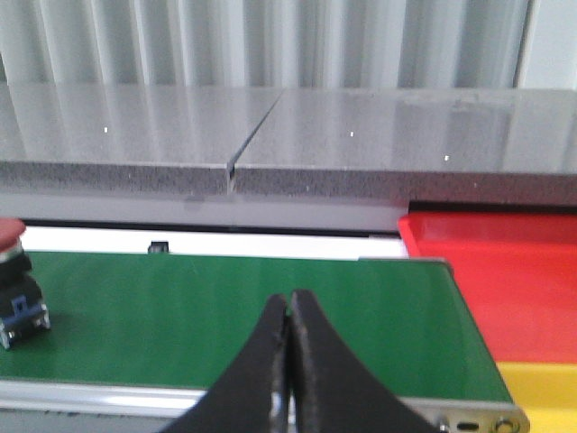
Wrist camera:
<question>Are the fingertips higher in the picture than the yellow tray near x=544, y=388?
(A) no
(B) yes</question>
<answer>B</answer>
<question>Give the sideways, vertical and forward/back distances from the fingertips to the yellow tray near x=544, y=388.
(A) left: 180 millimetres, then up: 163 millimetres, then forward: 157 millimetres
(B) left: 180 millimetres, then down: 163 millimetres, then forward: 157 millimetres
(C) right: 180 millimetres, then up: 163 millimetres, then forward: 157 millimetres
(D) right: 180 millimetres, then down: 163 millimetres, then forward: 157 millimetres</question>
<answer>D</answer>
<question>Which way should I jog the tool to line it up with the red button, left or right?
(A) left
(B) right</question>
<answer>A</answer>
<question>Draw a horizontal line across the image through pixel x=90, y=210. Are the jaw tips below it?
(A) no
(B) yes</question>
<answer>B</answer>
